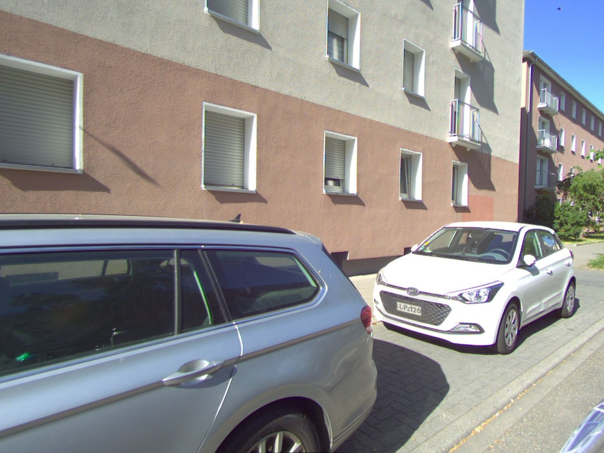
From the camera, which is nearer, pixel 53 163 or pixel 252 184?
pixel 53 163

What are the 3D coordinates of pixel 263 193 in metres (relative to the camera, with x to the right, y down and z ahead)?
(-0.73, -0.61, 7.11)

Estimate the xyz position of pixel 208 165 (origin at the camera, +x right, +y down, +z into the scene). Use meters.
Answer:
(-1.68, -1.05, 6.72)

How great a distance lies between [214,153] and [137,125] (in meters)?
1.49

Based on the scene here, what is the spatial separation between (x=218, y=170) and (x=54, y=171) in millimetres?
2598

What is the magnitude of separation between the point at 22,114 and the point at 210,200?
277 centimetres

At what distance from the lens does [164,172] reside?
590 centimetres

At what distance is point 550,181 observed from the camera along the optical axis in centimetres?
2833

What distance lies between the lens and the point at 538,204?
975 inches

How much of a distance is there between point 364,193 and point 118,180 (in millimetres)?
5487

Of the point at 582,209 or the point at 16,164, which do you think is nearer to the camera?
the point at 16,164

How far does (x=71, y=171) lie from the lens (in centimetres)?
507

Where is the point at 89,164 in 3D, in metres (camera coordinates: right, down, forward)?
(-2.94, -0.83, 5.21)

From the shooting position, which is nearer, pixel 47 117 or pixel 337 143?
pixel 47 117

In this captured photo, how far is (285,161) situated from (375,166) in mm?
2781

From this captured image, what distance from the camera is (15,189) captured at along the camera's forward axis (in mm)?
4695

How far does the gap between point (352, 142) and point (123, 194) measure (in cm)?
531

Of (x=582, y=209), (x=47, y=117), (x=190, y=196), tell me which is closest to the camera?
(x=47, y=117)

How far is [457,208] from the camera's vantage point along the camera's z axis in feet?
39.4

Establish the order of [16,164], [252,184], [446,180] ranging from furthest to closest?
[446,180]
[252,184]
[16,164]

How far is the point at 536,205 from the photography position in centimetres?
2450

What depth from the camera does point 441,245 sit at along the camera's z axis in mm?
5413

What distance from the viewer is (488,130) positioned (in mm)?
13302
